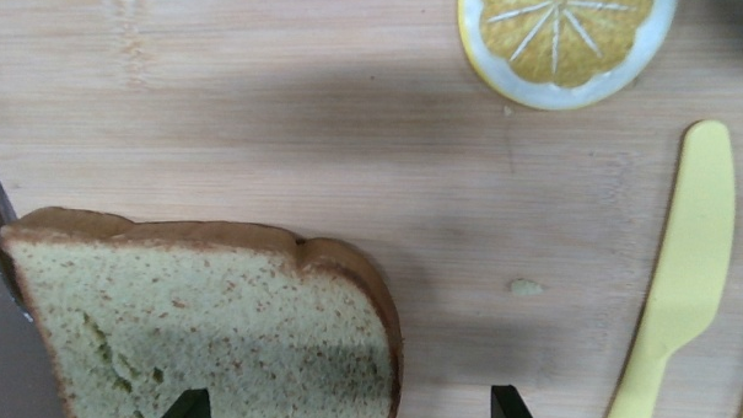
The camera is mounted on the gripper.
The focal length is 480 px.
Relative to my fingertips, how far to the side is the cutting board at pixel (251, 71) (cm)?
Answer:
3 centimetres to the left
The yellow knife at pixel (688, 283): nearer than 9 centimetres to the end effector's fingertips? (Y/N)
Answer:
N
